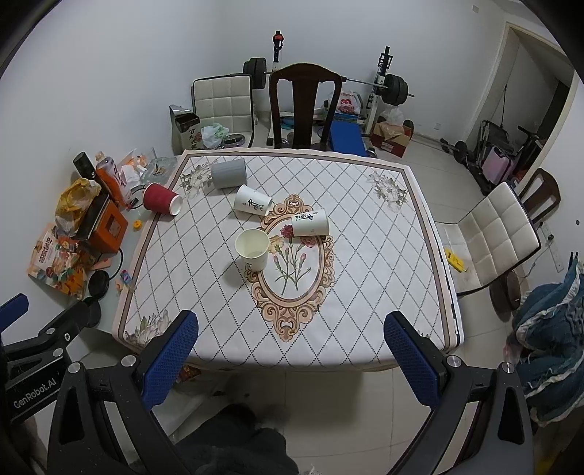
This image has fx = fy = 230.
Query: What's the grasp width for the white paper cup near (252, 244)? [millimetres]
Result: Approximately 70 millimetres.
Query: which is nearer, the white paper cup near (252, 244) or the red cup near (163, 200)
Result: The white paper cup.
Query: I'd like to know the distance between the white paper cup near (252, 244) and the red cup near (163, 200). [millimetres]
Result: Approximately 321 millimetres.
